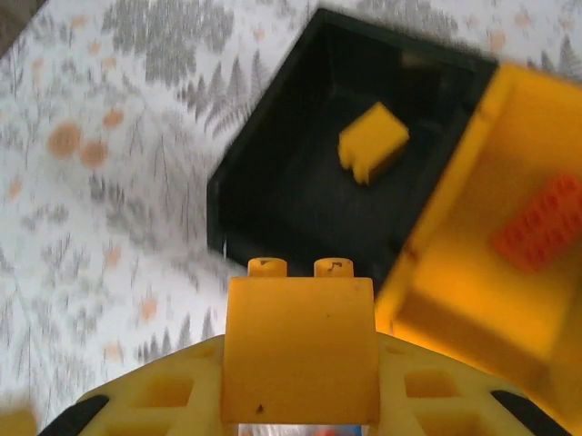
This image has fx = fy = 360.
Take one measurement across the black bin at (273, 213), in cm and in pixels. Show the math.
Actual size ≈ 11.7 cm
Edge pixels: (257, 103), (429, 195)
Apparent size = √((429 − 257)² + (195 − 103)²) = 195 px
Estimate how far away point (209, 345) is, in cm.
8.4
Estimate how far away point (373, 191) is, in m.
0.273
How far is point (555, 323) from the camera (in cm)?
22.8
